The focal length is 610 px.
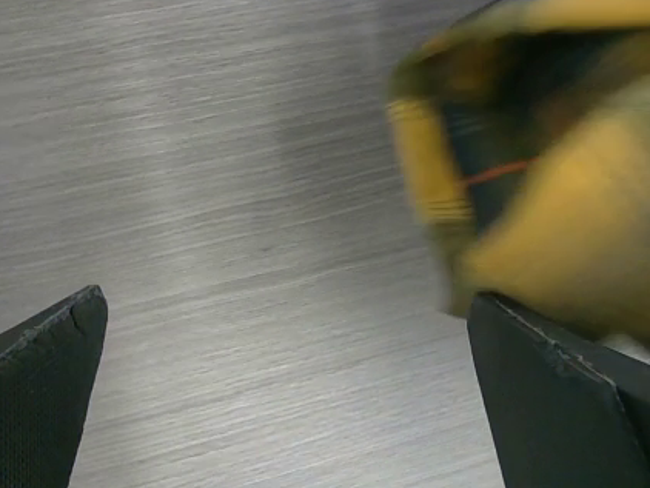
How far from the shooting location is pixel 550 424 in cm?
10.7

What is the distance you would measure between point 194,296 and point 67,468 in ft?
0.84

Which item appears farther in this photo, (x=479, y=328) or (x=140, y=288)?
(x=140, y=288)

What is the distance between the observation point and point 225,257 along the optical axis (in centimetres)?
38.3

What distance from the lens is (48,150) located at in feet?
1.19

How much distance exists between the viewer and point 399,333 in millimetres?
404

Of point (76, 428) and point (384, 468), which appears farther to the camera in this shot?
point (384, 468)

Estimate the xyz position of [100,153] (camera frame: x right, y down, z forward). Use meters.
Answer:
(-0.139, -0.056, 0.368)

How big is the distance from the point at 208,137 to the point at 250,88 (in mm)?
42

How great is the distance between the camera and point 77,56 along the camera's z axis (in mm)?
366

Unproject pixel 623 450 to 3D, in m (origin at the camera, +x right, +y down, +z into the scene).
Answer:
(0.041, 0.028, 0.084)

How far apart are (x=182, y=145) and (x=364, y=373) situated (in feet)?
0.62

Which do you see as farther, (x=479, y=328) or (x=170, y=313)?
(x=170, y=313)

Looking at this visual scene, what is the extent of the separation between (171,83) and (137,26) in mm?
42

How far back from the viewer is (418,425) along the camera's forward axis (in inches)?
16.00

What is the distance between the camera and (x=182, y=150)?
1.240 ft

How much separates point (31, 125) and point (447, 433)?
332 millimetres

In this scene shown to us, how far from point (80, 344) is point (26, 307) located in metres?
0.26

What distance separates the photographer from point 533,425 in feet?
0.37

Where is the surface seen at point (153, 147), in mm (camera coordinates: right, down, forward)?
(-108, -61, 374)

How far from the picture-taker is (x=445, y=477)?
41.0 cm
